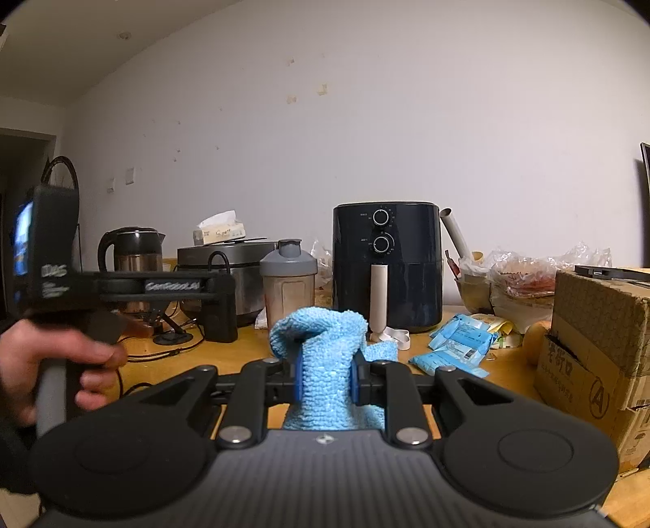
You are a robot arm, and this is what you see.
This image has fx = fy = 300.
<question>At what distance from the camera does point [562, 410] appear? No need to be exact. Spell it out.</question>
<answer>Two hundred thirty-five millimetres.</answer>
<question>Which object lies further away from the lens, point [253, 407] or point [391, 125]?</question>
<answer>Point [391, 125].</answer>
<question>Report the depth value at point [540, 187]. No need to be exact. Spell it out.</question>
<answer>Eight hundred seventy-four millimetres.</answer>
